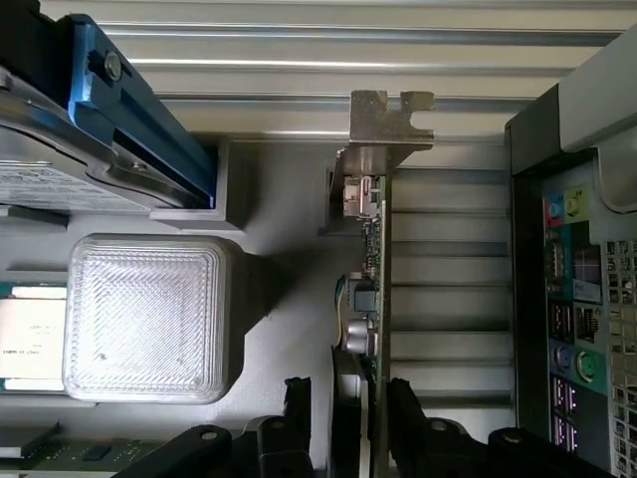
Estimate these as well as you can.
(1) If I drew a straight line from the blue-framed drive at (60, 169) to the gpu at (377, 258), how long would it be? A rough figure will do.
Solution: about 4in
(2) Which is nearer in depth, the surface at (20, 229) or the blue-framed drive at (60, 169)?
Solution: the blue-framed drive at (60, 169)
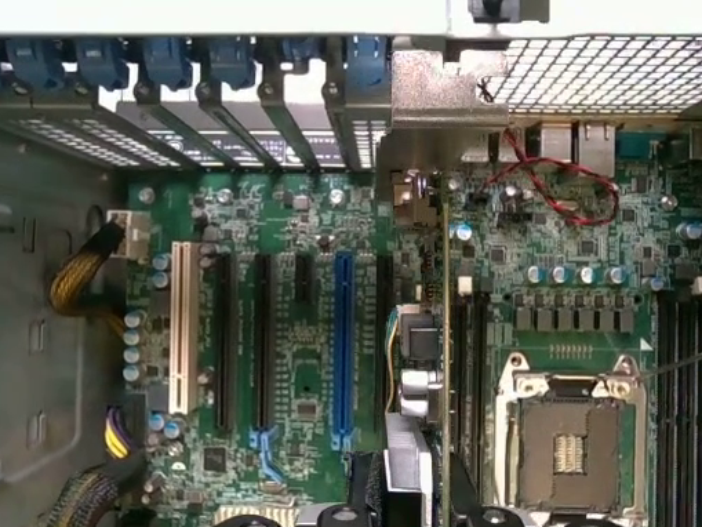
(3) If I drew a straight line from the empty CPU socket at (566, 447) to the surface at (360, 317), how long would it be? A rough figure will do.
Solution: about 5in
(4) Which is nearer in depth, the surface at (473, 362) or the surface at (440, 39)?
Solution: the surface at (440, 39)
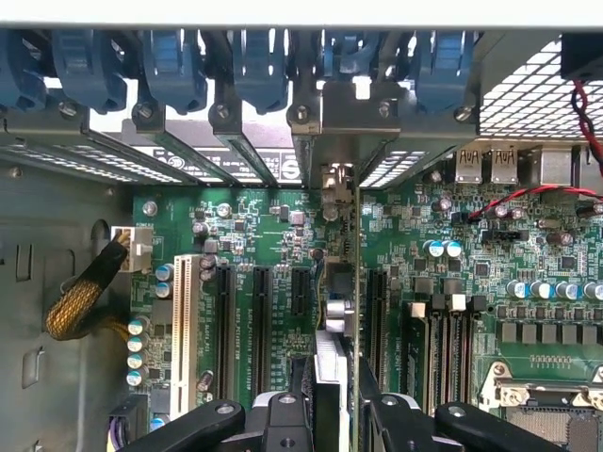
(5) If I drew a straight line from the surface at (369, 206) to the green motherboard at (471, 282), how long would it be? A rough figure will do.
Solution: about 3in
